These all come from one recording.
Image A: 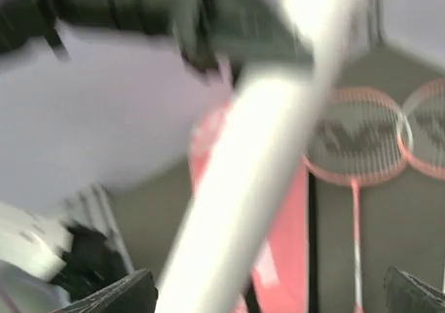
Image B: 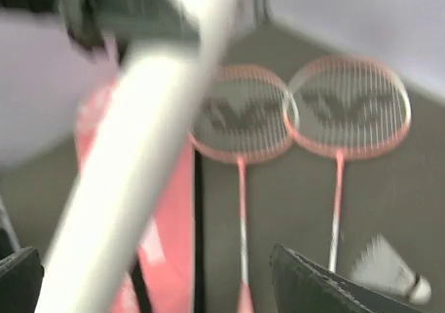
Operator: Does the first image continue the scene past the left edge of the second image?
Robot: yes
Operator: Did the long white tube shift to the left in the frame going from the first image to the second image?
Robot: yes
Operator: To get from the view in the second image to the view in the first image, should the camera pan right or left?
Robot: left
